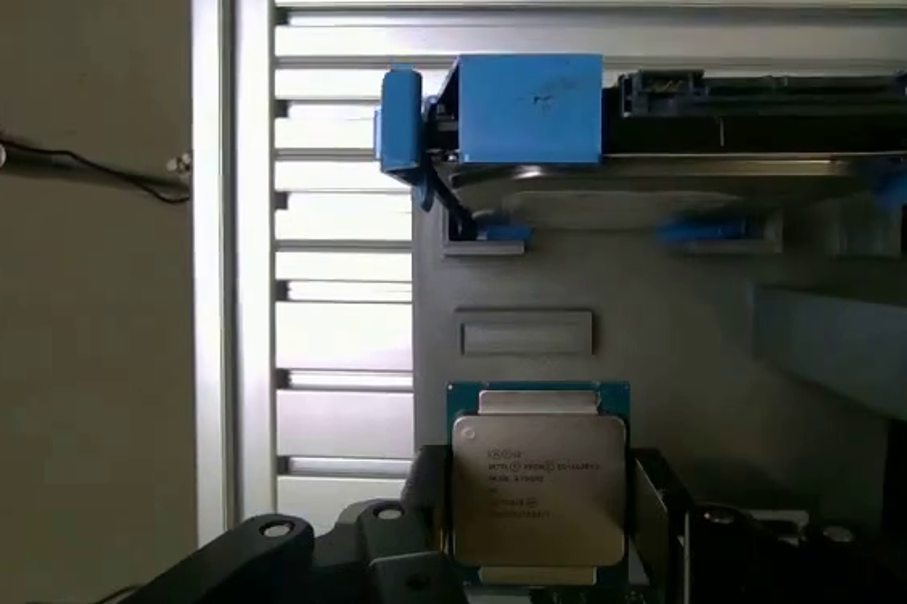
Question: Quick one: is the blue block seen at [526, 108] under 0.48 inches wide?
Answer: Nope

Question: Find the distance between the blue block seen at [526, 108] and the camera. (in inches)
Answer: Around 4.4 inches

